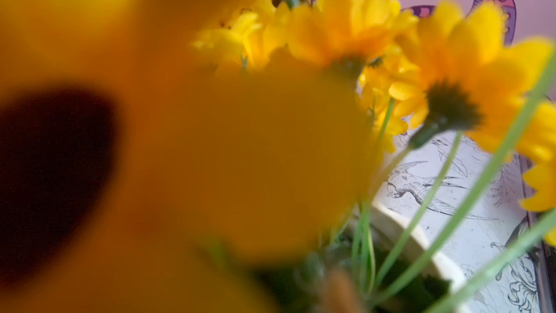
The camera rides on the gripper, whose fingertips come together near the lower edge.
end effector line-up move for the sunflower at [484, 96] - right 5.0 cm and up 8.0 cm
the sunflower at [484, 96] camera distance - 6.0 cm
